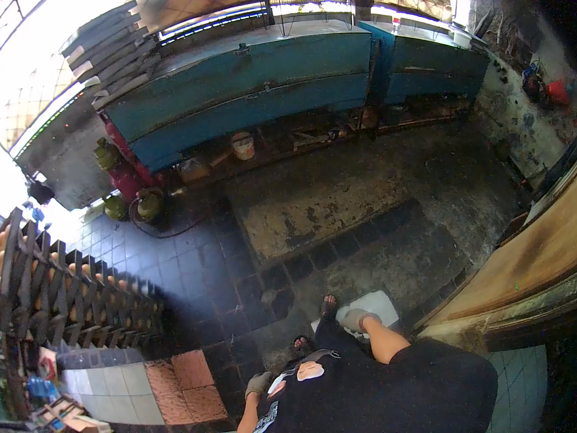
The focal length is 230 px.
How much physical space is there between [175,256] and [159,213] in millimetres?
502

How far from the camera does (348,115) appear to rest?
200.3 centimetres

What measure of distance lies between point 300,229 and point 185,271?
100.7cm

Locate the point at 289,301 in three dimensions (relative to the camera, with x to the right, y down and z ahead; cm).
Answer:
(1.2, 59.9, 150.4)

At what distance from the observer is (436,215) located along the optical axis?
1733 mm

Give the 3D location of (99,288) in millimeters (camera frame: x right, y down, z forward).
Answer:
(-1065, 415, 891)

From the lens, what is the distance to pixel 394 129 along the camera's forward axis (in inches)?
88.21

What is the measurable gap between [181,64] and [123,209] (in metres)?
1.56

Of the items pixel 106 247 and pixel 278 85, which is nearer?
pixel 278 85

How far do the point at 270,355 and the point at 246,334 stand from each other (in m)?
0.23

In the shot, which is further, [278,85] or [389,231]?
[389,231]

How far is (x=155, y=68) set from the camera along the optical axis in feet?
3.25

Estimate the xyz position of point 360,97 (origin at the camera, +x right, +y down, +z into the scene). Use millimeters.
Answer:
(726, -1151, 1894)

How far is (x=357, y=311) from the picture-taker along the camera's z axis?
0.71 metres

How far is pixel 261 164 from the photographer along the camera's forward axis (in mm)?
2114

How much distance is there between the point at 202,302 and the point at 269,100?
1674 millimetres

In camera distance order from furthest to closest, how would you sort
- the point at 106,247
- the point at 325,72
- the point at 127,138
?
the point at 106,247 > the point at 325,72 > the point at 127,138

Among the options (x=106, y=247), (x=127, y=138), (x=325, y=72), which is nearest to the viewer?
(x=127, y=138)

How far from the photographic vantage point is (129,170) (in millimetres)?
1645

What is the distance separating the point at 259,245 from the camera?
172.4cm

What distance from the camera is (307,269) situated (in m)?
1.61

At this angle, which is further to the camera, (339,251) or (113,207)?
(113,207)

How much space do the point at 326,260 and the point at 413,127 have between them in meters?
1.90
